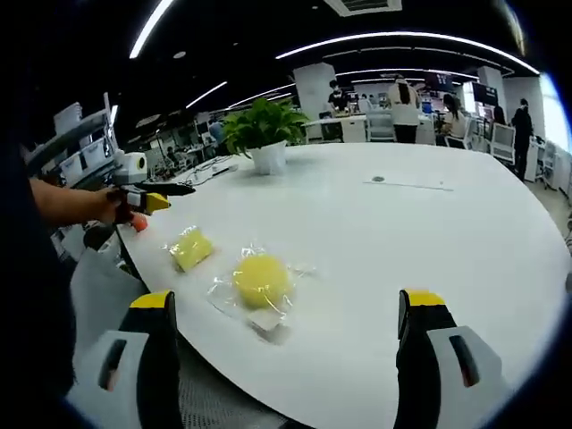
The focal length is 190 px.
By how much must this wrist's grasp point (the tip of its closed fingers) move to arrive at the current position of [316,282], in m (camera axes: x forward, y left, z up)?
(0.141, -0.033, -0.053)

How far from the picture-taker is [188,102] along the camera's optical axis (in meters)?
4.560

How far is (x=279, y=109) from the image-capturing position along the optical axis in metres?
0.668

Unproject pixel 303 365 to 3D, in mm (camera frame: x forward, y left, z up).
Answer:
(160, -18, -174)

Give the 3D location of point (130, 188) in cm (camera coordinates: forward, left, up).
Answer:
(25.2, 28.3, 4.2)

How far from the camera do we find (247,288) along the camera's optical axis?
9.43 inches

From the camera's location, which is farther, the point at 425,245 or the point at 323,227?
the point at 323,227

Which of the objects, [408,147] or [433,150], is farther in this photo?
[408,147]

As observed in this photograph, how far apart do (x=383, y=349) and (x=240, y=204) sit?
54.8 cm

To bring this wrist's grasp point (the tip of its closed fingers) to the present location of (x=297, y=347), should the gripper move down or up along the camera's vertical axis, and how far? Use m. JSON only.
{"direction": "down", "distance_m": 0.108}

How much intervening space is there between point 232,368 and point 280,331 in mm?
82

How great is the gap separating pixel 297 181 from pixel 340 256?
40.4 centimetres

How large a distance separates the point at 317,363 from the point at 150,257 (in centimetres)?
49.7

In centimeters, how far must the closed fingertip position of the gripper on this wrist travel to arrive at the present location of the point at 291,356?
12.3

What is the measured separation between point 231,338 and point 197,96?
20.216 feet

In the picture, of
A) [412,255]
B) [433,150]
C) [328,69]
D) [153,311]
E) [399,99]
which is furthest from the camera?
[328,69]

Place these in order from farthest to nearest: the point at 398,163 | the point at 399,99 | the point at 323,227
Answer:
the point at 399,99 → the point at 398,163 → the point at 323,227

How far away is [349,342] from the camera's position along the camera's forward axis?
172mm

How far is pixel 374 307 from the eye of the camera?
0.673 ft

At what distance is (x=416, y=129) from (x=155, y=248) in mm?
3157

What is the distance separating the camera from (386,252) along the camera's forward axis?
11.17 inches

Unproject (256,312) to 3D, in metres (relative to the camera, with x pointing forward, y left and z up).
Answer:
(0.228, 0.042, -0.138)

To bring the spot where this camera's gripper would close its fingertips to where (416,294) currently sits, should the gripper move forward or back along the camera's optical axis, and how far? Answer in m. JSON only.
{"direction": "back", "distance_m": 0.046}

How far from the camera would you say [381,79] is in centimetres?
420.8

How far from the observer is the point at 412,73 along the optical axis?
345.8 cm

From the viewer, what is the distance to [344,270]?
0.277 m

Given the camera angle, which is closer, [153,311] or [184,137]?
[153,311]
